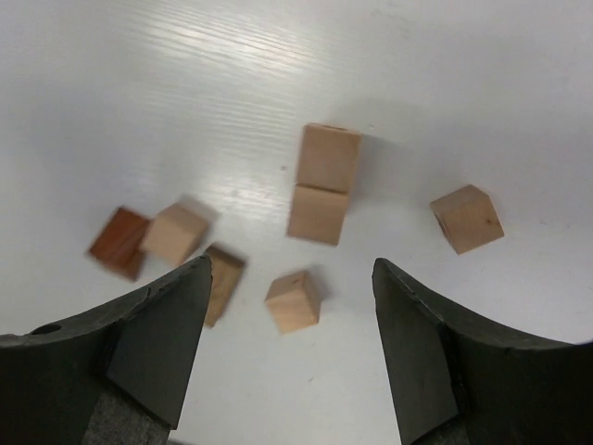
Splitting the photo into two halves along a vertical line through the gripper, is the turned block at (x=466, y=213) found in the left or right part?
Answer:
Right.
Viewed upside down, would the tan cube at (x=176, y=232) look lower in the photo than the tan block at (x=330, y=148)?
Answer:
No.
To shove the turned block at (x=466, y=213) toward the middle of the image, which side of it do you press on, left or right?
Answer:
Right.
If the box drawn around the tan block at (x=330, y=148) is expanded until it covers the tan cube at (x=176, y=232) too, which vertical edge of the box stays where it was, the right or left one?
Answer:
Right.
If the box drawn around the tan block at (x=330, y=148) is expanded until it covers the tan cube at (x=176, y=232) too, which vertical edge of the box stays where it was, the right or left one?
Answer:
Right.
